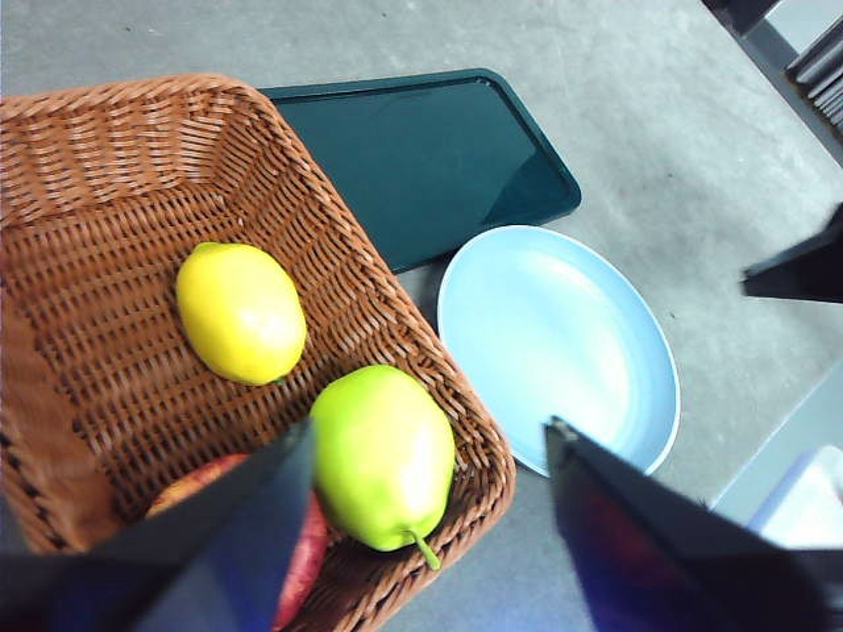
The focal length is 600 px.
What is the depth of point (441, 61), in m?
0.56
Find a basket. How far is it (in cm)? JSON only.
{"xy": [94, 145], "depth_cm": 32.1}
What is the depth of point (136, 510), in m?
0.28
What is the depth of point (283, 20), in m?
0.49
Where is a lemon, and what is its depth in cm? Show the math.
Position in the image: (240, 314)
Edges: (218, 243), (265, 384)
Span in the image = √((265 − 218)² + (384 − 243)²) = 149 px
Physical span ≈ 7.5 cm
Distance from the camera = focal length × physical span ÷ span in the image = 600 × 7.5 ÷ 149 = 30.2 cm
